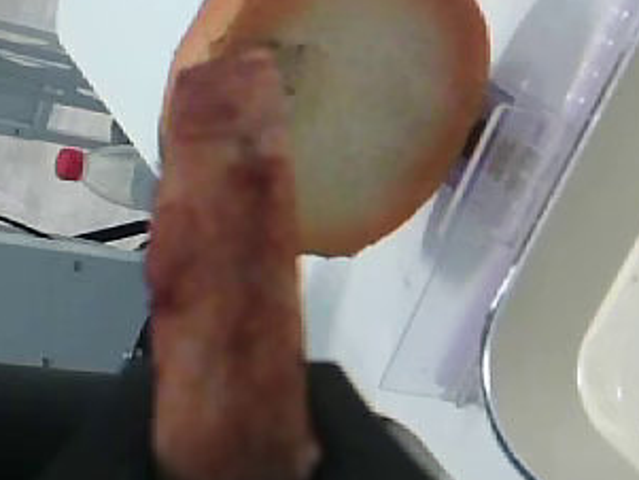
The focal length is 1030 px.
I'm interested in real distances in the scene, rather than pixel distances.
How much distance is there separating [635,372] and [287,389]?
19.4cm

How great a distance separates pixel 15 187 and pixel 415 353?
3923 millimetres

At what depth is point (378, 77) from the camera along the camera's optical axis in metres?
0.292

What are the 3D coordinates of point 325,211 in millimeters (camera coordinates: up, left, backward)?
(8, -2, -302)

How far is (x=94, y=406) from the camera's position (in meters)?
0.414

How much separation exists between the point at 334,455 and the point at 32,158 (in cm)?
396.8

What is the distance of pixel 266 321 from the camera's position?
0.291ft

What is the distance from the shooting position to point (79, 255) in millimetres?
977

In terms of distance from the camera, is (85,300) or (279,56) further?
(85,300)

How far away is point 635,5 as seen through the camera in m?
0.259

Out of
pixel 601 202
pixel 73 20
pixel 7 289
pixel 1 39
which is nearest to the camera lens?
pixel 601 202

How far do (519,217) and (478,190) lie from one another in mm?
22

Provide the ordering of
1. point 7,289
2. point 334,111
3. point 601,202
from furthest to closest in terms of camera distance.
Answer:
1. point 7,289
2. point 334,111
3. point 601,202

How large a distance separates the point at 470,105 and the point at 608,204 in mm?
61

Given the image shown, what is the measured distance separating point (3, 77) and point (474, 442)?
3.588 feet

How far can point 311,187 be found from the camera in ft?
0.968

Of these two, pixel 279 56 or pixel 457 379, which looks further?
pixel 457 379

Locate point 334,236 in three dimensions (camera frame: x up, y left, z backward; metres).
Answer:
(0.001, -0.004, -0.308)

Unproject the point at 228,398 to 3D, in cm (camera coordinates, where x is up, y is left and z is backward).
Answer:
(-1.3, 0.8, -8.8)

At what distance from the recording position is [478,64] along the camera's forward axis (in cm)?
30.6

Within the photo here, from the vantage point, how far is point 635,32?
250 millimetres

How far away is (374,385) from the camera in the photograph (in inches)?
14.06

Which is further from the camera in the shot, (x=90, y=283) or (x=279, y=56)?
(x=90, y=283)
